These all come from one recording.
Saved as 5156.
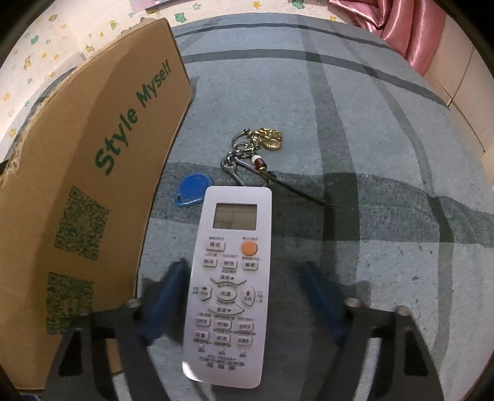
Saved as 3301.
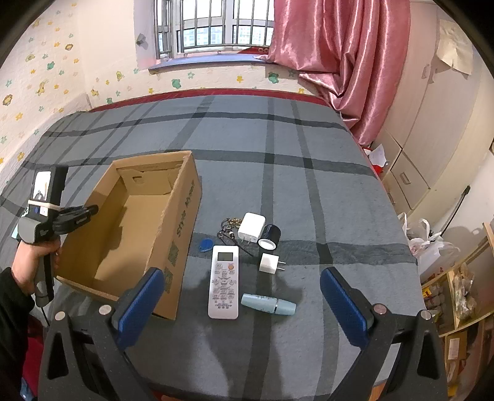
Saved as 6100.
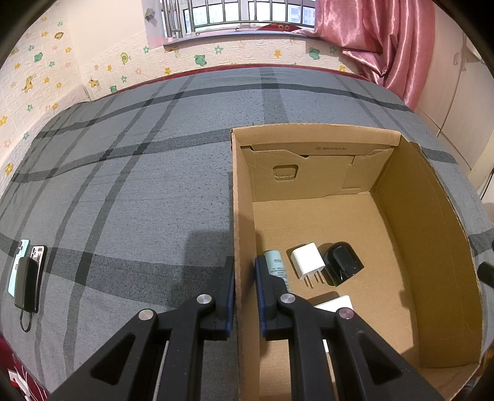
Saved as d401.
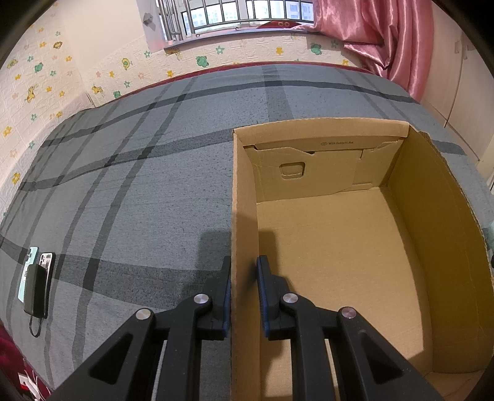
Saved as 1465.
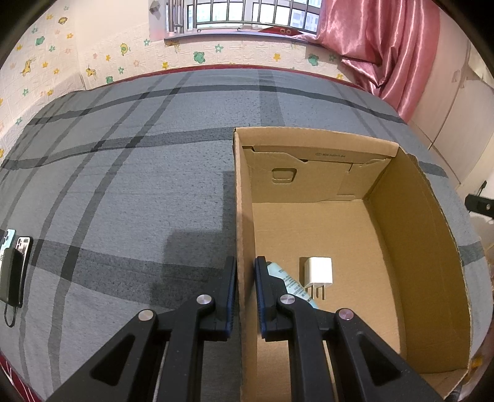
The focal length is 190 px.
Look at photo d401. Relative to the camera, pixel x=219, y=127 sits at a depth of 0.383 m.
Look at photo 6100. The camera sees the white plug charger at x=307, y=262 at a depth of 0.181 m.
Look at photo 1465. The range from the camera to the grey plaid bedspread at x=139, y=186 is 0.276 m.
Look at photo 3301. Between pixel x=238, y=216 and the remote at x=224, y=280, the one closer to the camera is the remote at x=224, y=280.
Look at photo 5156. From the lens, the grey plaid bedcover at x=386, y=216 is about 0.118 m away.
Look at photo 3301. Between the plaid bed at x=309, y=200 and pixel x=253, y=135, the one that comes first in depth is the plaid bed at x=309, y=200.
